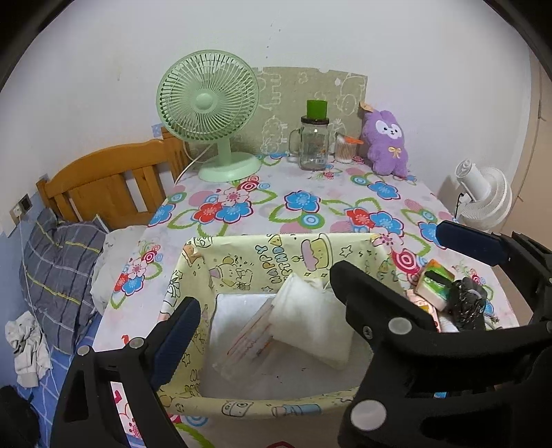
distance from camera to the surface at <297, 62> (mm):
444
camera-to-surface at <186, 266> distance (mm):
187
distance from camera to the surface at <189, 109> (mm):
334
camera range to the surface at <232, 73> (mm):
306
